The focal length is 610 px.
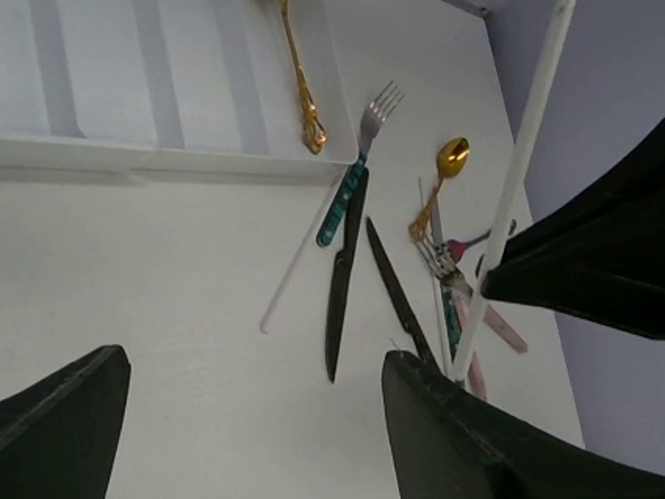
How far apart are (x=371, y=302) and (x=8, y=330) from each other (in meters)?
0.323

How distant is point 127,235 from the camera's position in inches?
16.06

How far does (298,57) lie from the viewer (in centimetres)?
56.8

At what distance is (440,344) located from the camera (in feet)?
2.067

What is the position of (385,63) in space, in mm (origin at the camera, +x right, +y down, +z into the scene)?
(57, -202, 688)

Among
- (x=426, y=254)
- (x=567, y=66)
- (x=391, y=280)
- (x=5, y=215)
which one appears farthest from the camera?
(x=567, y=66)

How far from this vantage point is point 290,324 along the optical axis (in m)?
0.493

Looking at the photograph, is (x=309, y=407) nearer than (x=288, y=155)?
Yes

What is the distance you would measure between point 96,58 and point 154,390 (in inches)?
9.16

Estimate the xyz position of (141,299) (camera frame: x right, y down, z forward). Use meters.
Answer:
(-0.129, 0.034, 0.403)

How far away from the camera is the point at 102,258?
0.390 meters

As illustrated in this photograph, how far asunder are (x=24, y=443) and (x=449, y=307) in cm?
59.2

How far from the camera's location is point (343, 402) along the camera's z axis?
1.682 feet

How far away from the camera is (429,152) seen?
2.315 feet

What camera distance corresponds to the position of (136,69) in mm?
444

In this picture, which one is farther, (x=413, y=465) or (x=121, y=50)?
(x=121, y=50)

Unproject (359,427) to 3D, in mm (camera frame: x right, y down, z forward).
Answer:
(23, 152, 517)

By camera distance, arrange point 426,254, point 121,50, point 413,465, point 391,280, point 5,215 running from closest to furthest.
point 413,465
point 5,215
point 121,50
point 391,280
point 426,254

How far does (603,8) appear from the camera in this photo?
83.6cm

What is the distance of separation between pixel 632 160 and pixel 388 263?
0.349 m

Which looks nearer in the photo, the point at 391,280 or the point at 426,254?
the point at 391,280

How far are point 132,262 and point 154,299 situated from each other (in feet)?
0.097

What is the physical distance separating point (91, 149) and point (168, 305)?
0.383ft
